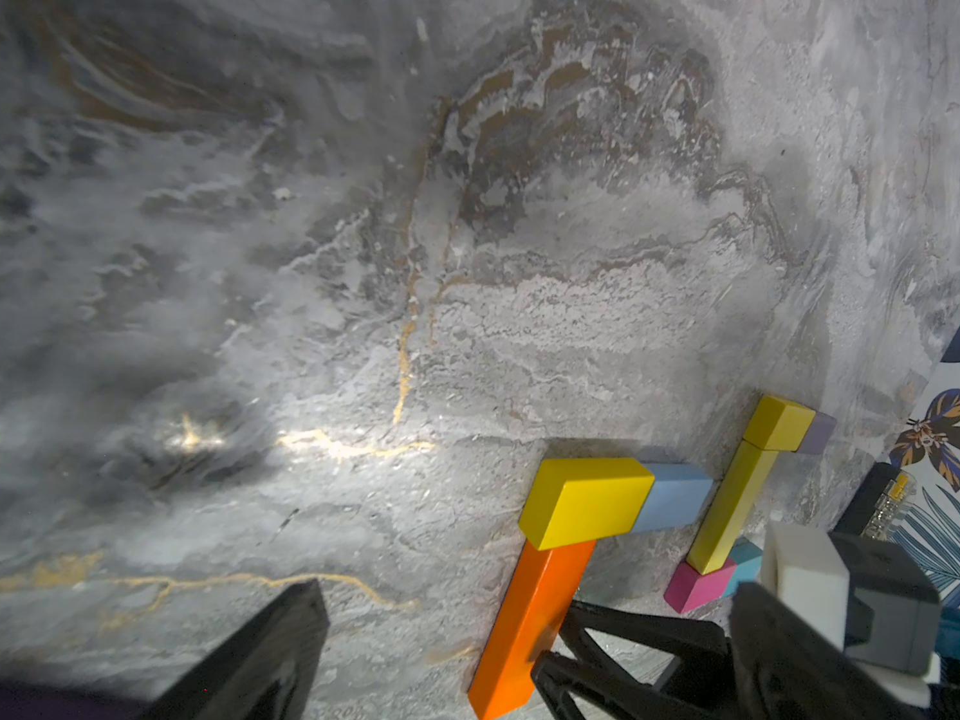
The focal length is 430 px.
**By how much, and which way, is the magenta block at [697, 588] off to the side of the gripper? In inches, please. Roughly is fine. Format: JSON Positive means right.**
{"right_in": 5}

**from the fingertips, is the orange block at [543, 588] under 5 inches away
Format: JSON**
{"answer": true}

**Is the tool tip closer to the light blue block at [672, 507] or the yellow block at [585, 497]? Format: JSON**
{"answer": "yellow block"}

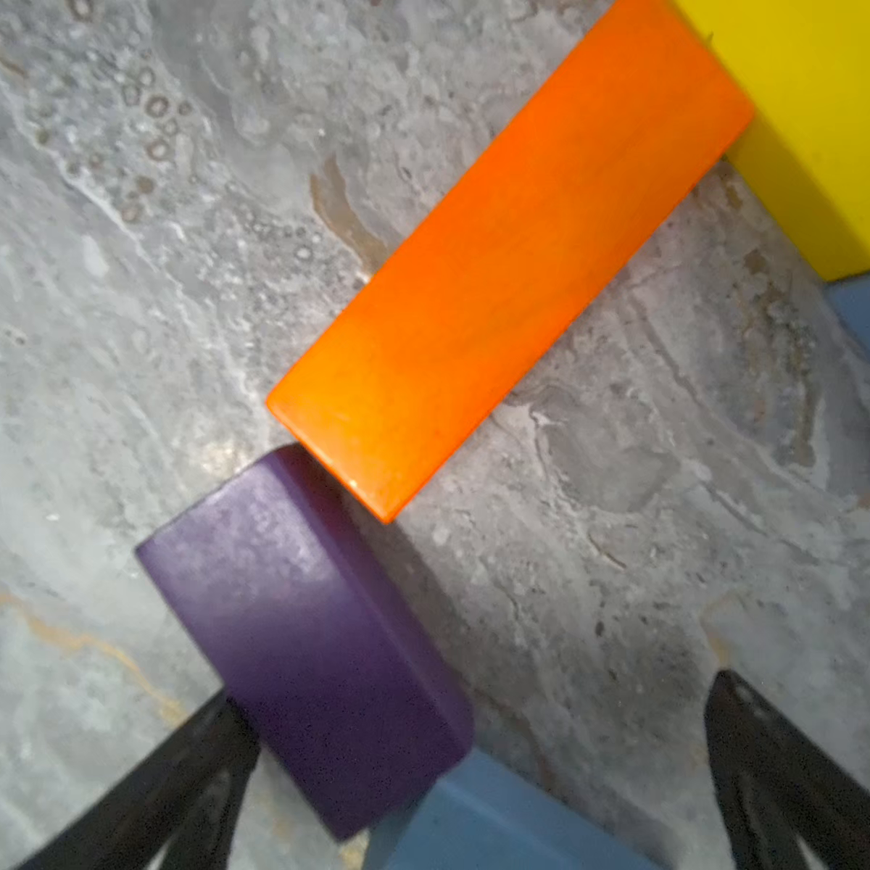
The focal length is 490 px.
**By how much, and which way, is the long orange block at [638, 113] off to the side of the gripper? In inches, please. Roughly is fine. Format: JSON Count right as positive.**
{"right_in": 1}

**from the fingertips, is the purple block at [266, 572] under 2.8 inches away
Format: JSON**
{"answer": true}

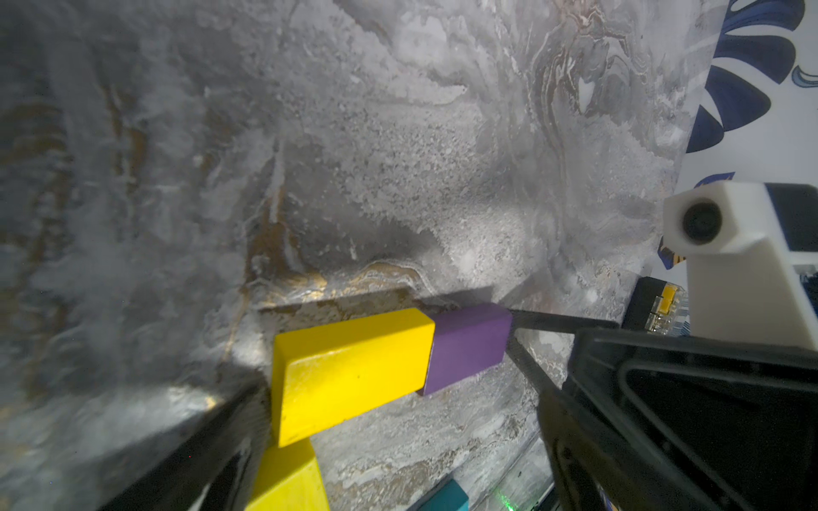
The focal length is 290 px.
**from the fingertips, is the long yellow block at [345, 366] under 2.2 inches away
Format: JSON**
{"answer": true}

